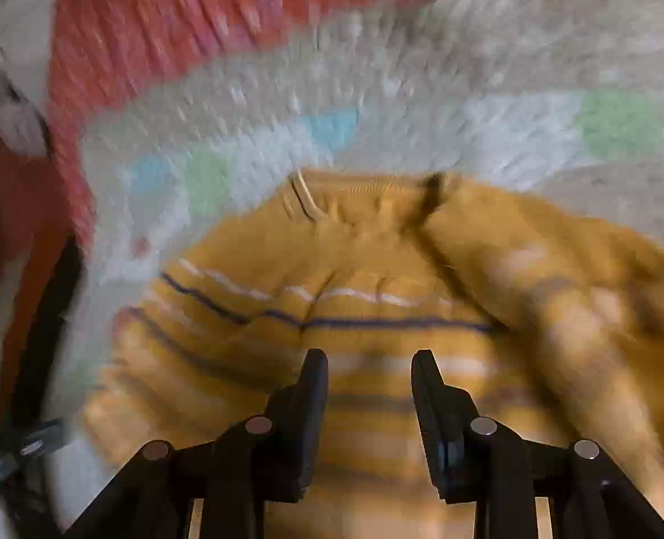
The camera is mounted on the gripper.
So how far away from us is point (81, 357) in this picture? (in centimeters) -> 33.6
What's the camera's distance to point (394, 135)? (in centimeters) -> 27.8
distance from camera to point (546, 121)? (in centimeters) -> 21.8
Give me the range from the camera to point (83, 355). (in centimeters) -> 33.7
